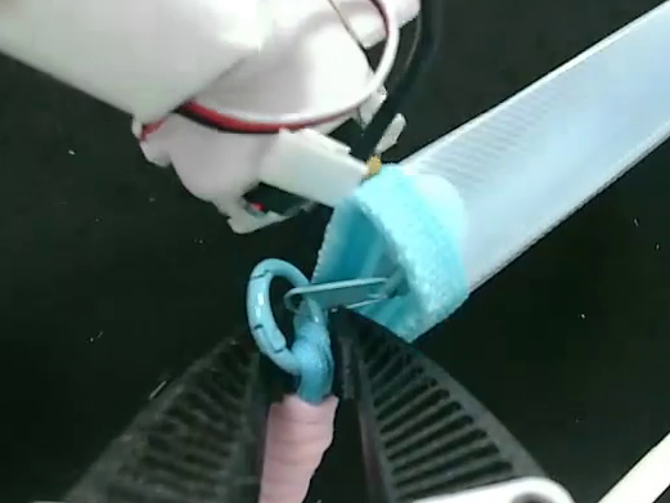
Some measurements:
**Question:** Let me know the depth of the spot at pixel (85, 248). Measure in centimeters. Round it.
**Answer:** Around 21 centimeters.

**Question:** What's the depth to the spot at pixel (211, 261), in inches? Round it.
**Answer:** Approximately 8 inches.

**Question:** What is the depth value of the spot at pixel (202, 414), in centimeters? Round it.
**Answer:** It's 10 centimeters away.

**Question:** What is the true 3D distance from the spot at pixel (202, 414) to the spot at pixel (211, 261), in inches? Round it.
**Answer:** They're about 5 inches apart.

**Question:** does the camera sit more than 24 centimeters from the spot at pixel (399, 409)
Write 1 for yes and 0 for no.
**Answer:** 0

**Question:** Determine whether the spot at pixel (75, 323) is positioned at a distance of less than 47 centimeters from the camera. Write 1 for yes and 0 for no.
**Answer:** 1

